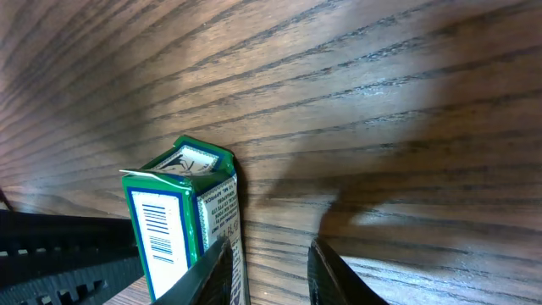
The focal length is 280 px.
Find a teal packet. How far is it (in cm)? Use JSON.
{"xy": [181, 189], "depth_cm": 8.0}
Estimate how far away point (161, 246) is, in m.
0.09
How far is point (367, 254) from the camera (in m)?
0.09
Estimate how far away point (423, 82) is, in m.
0.07
